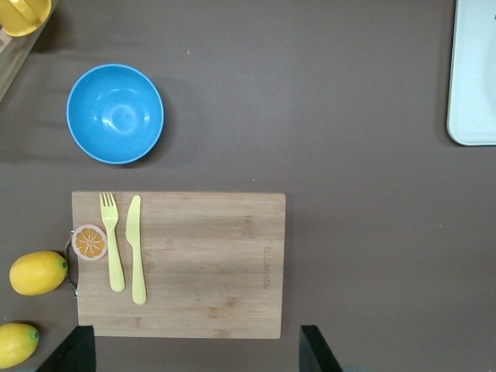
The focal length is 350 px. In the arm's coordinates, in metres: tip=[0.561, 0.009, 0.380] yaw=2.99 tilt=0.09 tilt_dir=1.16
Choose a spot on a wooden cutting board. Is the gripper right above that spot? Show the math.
Wooden cutting board: pixel (213, 246)
Where the gripper would land: (218, 200)
Offset right in the image: about -0.009 m
Offset up in the image: about -0.073 m
Image right, in the arm's axes = (cos(yaw), sin(yaw)) = (cos(2.99), sin(2.99)) = (-0.989, 0.151)
Image up, in the arm's axes = (-sin(yaw), cos(yaw)) = (-0.151, -0.989)
Move = offset right * image right + offset up * image up = -0.009 * (-0.989, 0.151) + (-0.073) * (-0.151, -0.989) = (0.020, 0.071) m
New position = tip + move = (0.561, 0.009) + (0.020, 0.071) = (0.581, 0.080) m
Length of the move = sqrt(0.020^2 + 0.071^2) = 0.074 m
Lined up (within 0.02 m)? 0.074 >= 0.02, so no
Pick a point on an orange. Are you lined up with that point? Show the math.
Orange: pixel (88, 238)
Where the gripper would land: (218, 200)
Offset right in the image: about -0.204 m
Offset up in the image: about -0.055 m
Image right, in the arm's axes = (cos(yaw), sin(yaw)) = (cos(2.99), sin(2.99)) = (-0.989, 0.151)
Image up, in the arm's axes = (-sin(yaw), cos(yaw)) = (-0.151, -0.989)
Move = offset right * image right + offset up * image up = -0.204 * (-0.989, 0.151) + (-0.055) * (-0.151, -0.989) = (0.210, 0.024) m
New position = tip + move = (0.561, 0.009) + (0.210, 0.024) = (0.771, 0.033) m
Length of the move = sqrt(0.210^2 + 0.024^2) = 0.211 m
Lined up (within 0.02 m)? 0.211 >= 0.02, so no
